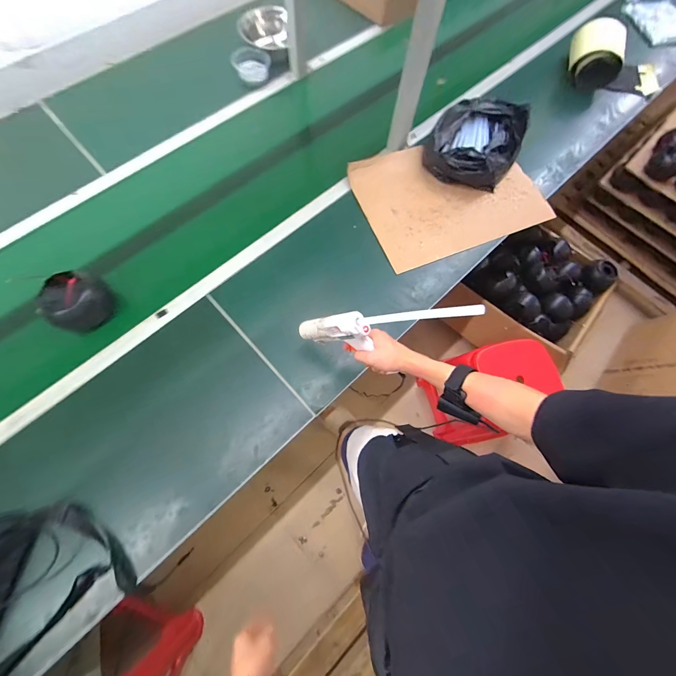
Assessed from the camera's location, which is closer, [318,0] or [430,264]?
[430,264]

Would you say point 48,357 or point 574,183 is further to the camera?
point 574,183

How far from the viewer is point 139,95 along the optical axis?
3.272 feet

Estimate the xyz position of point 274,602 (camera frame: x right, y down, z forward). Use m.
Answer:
(-0.236, 0.988, 1.172)

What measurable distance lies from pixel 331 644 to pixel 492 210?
1.426 meters

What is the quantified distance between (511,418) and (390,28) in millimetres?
1387

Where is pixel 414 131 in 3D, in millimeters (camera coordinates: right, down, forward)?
(239, -642, 977)

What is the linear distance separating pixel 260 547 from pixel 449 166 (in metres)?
1.480

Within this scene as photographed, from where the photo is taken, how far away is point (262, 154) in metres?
1.145

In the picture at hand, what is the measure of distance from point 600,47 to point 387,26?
0.689 metres

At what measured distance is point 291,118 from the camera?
112.4cm

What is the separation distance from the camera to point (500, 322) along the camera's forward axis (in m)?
1.280

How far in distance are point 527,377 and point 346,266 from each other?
70.4 cm

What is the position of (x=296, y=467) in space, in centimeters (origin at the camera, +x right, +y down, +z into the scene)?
(-17.5, 54.4, 132.1)

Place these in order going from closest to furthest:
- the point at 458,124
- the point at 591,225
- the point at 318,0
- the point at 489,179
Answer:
the point at 489,179 → the point at 458,124 → the point at 318,0 → the point at 591,225

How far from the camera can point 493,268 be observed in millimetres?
1249

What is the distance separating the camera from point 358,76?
4.299 feet

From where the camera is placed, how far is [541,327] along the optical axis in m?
1.258

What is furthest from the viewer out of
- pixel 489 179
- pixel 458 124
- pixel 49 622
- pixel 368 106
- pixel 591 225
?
pixel 591 225

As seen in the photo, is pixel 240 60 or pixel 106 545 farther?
pixel 240 60

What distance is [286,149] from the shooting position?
3.808ft

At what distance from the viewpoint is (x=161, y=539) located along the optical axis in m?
0.611

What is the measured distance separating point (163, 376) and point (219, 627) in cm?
100.0
